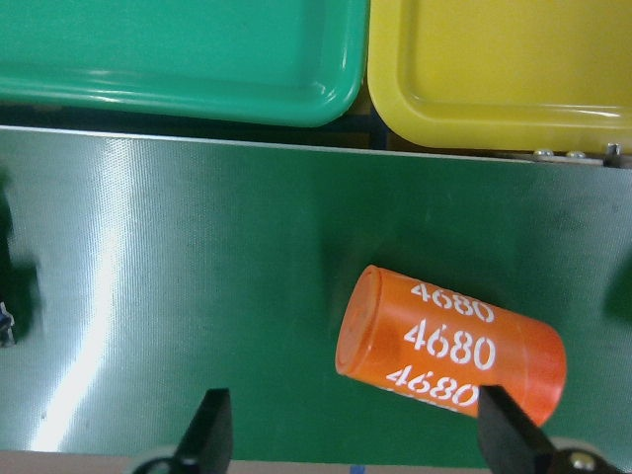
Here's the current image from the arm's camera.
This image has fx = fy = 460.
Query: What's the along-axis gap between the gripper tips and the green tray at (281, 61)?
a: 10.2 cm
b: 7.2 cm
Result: a
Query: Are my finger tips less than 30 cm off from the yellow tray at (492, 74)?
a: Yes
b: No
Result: a
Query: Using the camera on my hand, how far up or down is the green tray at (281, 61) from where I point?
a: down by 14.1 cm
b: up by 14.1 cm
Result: b
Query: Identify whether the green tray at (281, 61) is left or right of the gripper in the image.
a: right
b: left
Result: b
